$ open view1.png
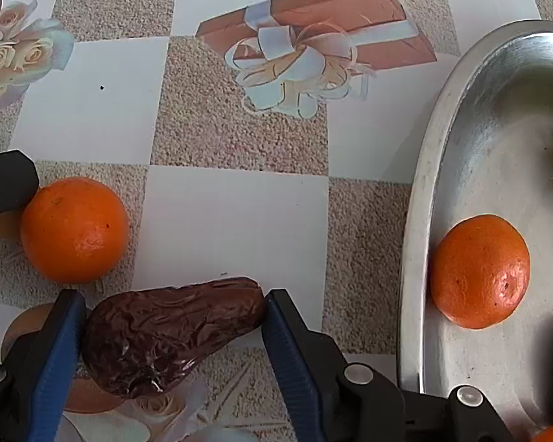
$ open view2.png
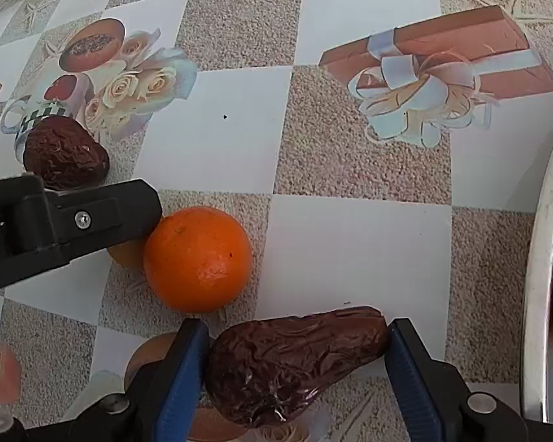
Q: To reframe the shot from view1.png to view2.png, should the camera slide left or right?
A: left
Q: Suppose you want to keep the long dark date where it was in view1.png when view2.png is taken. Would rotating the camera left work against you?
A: yes
